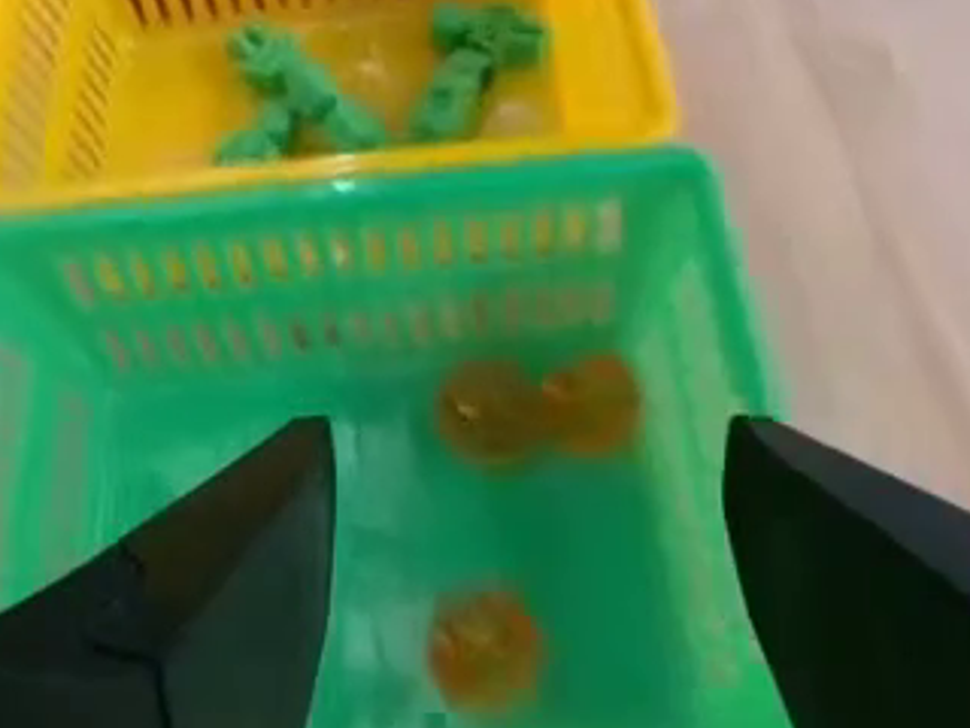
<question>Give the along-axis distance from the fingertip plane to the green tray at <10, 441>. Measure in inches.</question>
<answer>It's 2.9 inches.</answer>
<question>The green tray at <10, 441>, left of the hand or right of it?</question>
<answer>The green tray at <10, 441>? left.</answer>
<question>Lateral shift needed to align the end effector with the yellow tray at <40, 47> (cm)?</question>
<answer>Should be 11.3 centimeters left.</answer>
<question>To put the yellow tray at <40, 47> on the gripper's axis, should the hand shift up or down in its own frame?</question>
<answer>It's up in the gripper's frame.</answer>
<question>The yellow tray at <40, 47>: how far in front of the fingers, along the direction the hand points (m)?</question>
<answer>Roughly 0.151 meters.</answer>
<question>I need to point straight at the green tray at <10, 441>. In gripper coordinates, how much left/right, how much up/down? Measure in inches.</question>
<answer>Move 3.9 inches left and 1.6 inches down.</answer>
